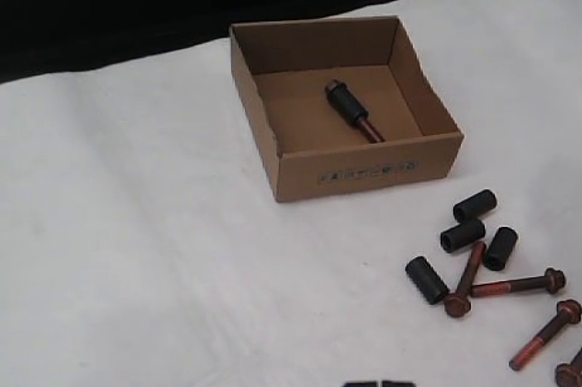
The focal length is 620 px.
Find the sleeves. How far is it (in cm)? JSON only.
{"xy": [474, 206], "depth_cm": 48.6}
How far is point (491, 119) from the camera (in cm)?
56.7
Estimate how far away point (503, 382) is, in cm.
42.6
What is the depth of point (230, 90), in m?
0.528
